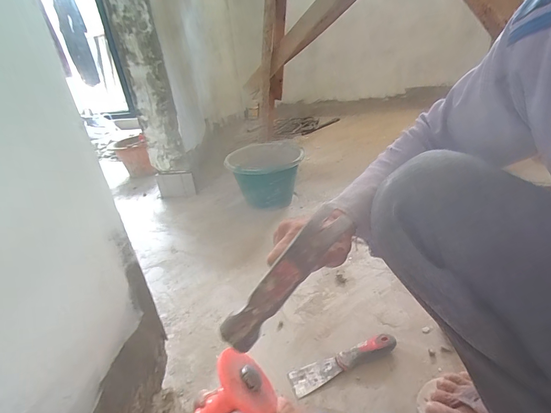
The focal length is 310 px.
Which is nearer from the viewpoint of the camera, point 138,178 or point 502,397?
point 502,397

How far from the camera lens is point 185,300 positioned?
719 mm

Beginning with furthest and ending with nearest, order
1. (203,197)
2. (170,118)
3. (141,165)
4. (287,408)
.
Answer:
(141,165) → (203,197) → (170,118) → (287,408)

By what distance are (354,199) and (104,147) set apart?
1.593 meters

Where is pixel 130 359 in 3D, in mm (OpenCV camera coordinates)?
(-162, 171, 345)

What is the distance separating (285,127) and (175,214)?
1125 mm

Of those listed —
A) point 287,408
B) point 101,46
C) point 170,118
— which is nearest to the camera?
point 287,408

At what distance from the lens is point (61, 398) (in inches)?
10.00

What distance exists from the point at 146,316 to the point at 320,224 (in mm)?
268

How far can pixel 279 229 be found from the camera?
34.8cm

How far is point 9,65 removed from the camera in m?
0.238

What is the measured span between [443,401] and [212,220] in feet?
2.593

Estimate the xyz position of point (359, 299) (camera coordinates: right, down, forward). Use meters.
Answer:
(0.185, 0.203, 0.677)

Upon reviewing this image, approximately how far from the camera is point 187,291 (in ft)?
2.453

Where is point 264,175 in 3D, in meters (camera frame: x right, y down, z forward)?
(-0.034, -0.094, 0.948)

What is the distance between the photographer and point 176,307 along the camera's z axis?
702 mm

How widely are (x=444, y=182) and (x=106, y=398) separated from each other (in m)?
0.380

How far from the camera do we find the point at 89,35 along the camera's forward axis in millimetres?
1562

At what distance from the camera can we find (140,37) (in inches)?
34.44

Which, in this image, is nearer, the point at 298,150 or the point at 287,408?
the point at 287,408

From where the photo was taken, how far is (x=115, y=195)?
1.217 meters

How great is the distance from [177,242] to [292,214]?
0.375 m

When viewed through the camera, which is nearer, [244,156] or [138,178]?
[244,156]
